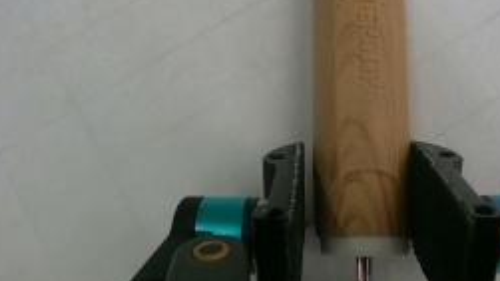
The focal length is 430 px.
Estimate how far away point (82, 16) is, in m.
0.120
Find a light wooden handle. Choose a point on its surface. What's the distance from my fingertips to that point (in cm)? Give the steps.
Where the fingertips would meet: at (346, 188), depth ≈ 11.2 cm
Light wooden handle: at (361, 140), depth ≈ 8.8 cm
Forward = object depth - fingertip depth = 8.8 - 11.2 = -2.4 cm
Right of the fingertips ≈ 0.1 cm
Down from the fingertips ≈ -1.1 cm
Distance = sqrt(forward^2 + right^2 + down^2) = sqrt((-2.4)^2 + 0.1^2 + (-1.1)^2) = 2.6 cm
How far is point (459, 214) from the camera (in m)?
0.069
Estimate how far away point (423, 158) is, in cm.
8.5
